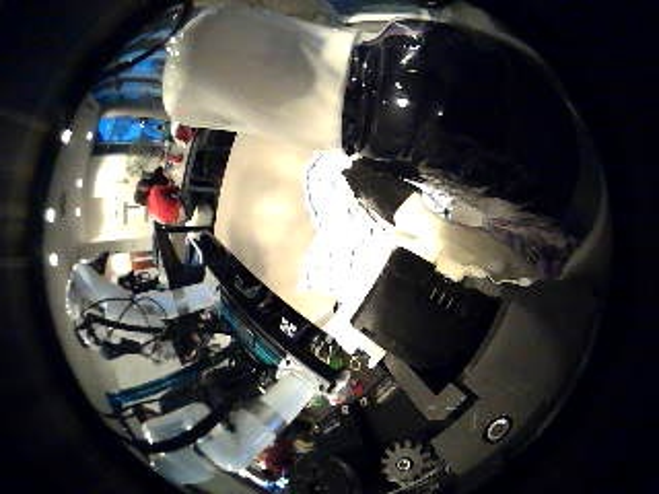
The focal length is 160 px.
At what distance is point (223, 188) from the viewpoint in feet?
1.73

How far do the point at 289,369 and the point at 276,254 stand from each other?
0.32m

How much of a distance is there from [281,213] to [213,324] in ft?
1.95

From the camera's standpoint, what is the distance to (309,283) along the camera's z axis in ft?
1.15

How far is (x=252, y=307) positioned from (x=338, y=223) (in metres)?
0.40

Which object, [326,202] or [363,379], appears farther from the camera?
[363,379]

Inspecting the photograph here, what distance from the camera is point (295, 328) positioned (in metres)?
0.39

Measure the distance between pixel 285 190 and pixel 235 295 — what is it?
383 mm

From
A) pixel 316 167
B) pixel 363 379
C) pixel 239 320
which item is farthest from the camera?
pixel 363 379

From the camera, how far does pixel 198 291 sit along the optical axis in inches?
17.69

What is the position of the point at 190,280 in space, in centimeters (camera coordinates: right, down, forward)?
(-66.3, 18.0, 58.1)

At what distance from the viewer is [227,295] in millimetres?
463

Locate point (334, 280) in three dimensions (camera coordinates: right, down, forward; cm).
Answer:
(1.3, 7.6, 31.4)

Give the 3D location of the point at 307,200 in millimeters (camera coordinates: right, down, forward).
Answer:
(-38, -80, 283)

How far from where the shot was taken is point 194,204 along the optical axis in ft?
5.24

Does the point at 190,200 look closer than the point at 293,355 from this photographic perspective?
No

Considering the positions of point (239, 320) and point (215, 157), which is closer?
point (239, 320)

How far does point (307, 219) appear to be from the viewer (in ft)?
1.13

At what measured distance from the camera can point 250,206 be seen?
442 mm

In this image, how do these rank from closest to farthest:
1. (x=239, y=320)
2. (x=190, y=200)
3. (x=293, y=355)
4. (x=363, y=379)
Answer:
1. (x=293, y=355)
2. (x=239, y=320)
3. (x=363, y=379)
4. (x=190, y=200)

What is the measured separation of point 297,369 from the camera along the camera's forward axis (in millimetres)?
326

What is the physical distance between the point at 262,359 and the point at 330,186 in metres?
0.55

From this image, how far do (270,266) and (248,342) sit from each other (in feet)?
0.97
